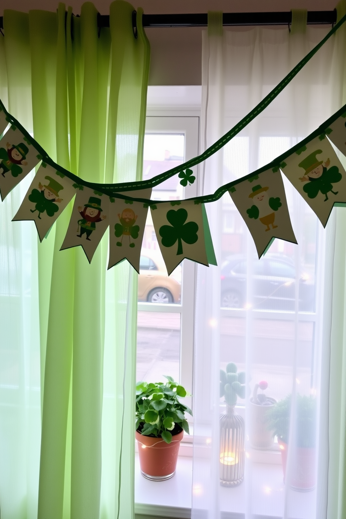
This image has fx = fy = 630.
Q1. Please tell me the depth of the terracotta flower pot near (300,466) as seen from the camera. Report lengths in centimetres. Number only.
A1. 164.3

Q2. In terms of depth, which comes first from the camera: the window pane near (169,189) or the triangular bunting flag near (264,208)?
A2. triangular bunting flag

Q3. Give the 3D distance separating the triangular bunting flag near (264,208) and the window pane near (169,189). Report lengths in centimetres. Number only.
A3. 68.0

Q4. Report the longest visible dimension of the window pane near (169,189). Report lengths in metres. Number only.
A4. 0.530

